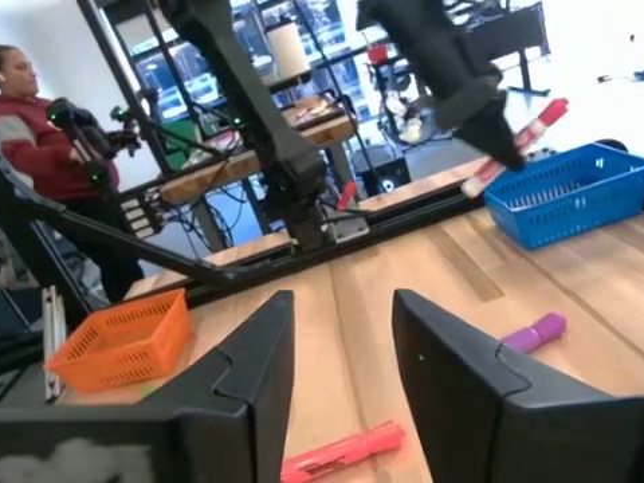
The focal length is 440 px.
The spot at pixel (319, 303) vs the spot at pixel (124, 218): is the first one nearer the camera?

Yes.

Guess how far the spot at pixel (562, 156) is from the lens. Give it in centimetres.

53.7 cm.

depth of the spot at pixel (637, 310)
Give it in centimetres.

35.8 cm.

Could you check which is nearer to the camera, the spot at pixel (550, 275) or the spot at pixel (396, 126)?

The spot at pixel (550, 275).

Work out how far the spot at pixel (124, 454) is from the camera's viewpoint. Give it in centimetres.

3.5 cm.

Could you work out the distance between the spot at pixel (637, 310) and the spot at pixel (124, 218) in centimetres?

172.7 cm.

How far are the spot at pixel (550, 275) and the spot at pixel (319, 303) from each other in centimetres?

25.2 cm.

